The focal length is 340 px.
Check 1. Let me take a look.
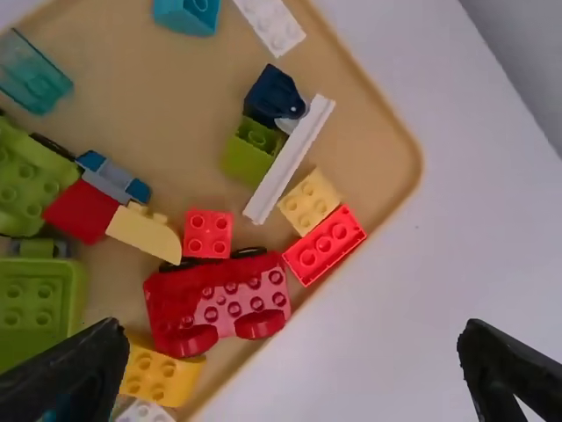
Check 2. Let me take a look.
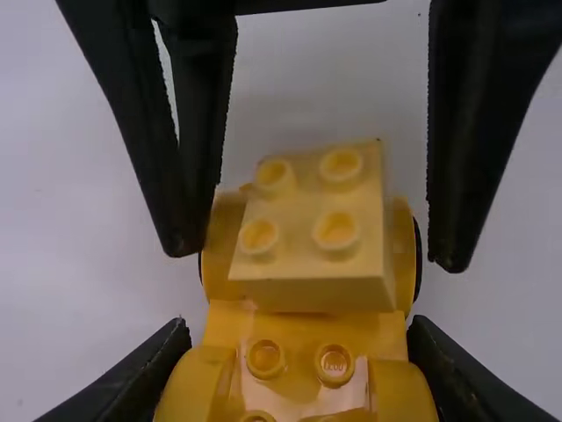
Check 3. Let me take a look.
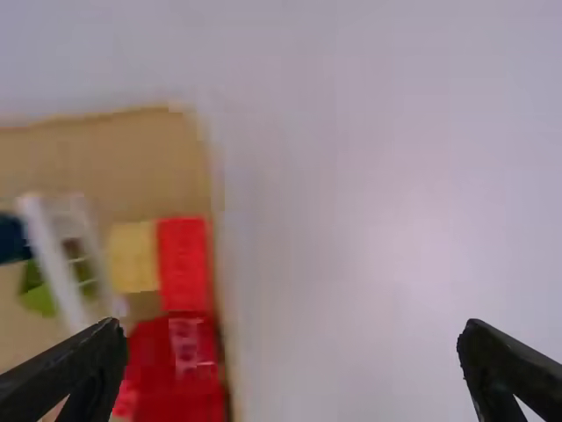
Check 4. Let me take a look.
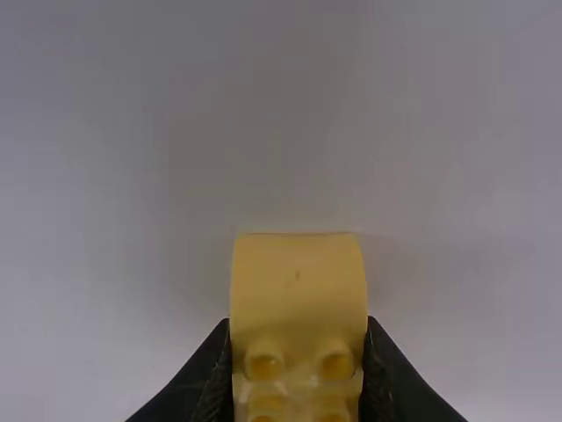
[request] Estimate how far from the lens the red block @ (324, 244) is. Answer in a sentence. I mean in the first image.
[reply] The red block @ (324, 244) sits about 26.3 cm away.
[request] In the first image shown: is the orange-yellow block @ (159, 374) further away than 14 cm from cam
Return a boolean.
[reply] true
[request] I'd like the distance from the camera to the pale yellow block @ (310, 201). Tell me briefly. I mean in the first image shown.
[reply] Around 25.2 cm.
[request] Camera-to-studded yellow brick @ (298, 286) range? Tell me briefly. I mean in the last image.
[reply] Around 8.1 cm.
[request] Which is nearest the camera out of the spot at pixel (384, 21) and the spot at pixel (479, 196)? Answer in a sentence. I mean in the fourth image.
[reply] The spot at pixel (384, 21) is in front.
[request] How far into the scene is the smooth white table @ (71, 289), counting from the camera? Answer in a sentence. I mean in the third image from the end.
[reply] Its depth is about 12.4 cm.
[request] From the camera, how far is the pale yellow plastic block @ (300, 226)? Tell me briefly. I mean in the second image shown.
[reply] Maybe 7.5 cm.
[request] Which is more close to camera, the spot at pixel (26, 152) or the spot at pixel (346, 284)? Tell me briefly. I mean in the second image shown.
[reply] Should be the spot at pixel (346, 284).
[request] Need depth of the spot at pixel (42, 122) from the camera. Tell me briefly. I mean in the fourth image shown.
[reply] About 7.6 cm.
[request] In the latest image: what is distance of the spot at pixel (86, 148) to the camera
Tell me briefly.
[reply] Estimated at 7.9 cm.
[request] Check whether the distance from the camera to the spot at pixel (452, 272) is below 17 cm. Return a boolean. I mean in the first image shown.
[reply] false
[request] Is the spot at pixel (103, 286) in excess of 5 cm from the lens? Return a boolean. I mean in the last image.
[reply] true
